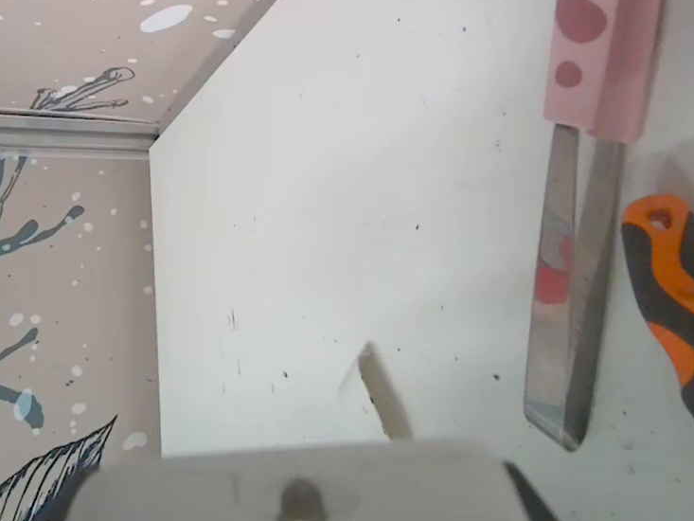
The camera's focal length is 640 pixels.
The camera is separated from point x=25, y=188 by 0.747 m.
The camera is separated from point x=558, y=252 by 0.243 m.
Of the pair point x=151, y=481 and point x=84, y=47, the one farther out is point x=84, y=47.
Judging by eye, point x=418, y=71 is 0.332 m from the camera.
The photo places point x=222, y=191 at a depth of 0.572 m.
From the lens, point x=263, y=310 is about 0.506 m away.
